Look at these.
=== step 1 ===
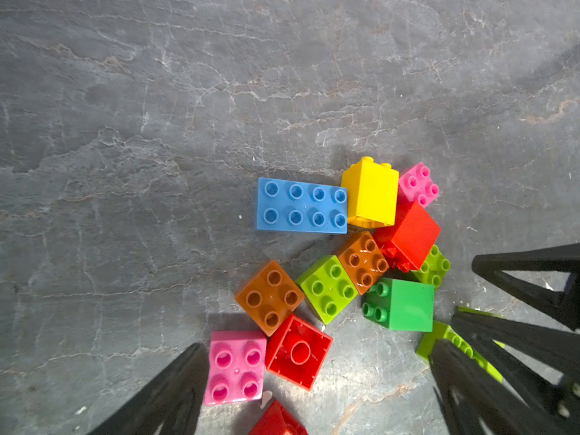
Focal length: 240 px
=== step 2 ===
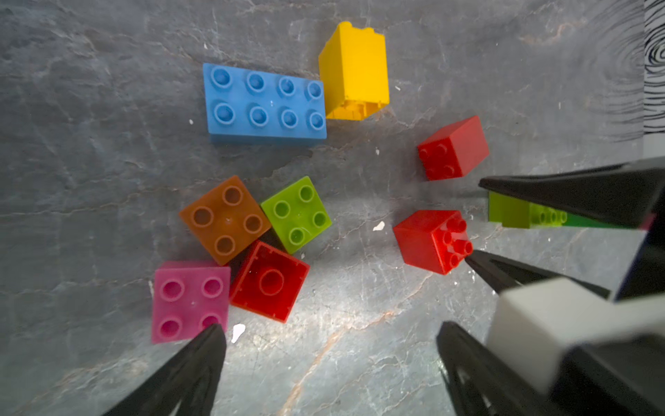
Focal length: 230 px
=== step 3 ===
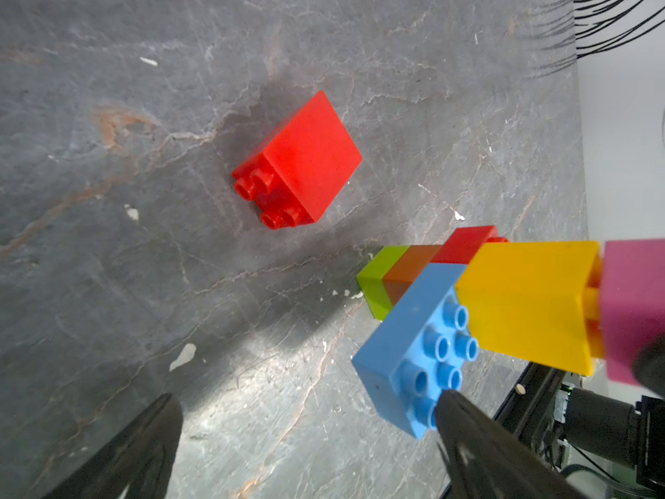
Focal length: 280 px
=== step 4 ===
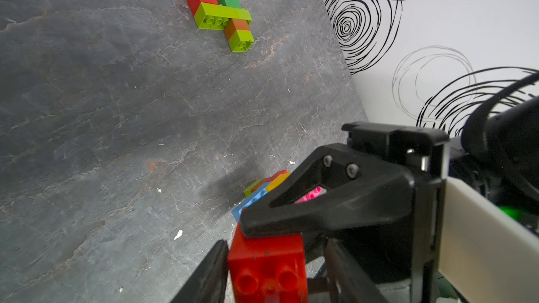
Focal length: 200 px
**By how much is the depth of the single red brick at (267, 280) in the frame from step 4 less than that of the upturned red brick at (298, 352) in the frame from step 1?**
7 cm

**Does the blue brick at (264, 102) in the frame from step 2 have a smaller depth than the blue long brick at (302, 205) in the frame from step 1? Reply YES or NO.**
YES

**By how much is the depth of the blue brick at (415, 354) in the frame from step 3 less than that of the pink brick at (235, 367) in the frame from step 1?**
4 cm

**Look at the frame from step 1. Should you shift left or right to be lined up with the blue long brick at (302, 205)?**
Left

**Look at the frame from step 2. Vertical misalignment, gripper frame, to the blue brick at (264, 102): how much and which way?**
Up 8 cm

